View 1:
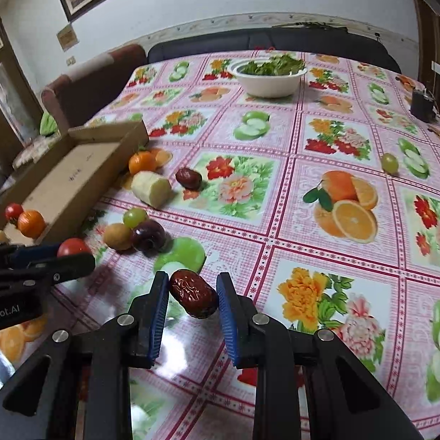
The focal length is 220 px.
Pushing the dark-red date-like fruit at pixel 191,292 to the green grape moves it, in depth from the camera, farther
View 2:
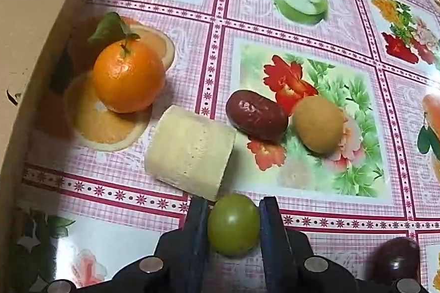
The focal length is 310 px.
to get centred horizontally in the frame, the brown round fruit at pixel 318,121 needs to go left.
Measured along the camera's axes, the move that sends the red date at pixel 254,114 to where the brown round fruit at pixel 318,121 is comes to 1.2in right, 0.1in down and 0.0in forward.
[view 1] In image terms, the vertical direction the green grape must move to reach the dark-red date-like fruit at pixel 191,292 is down.
